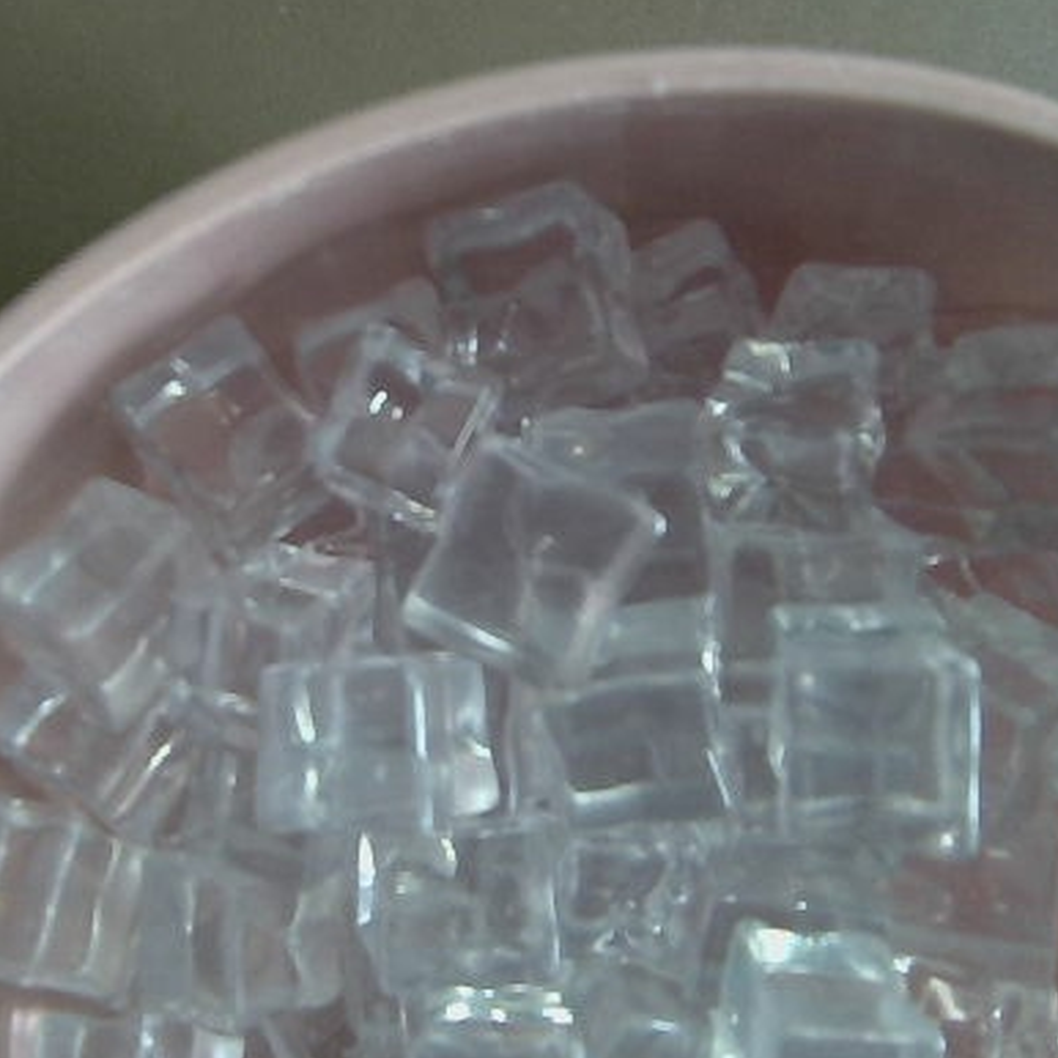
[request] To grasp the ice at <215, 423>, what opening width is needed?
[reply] The ice at <215, 423>: about 2.8 centimeters.
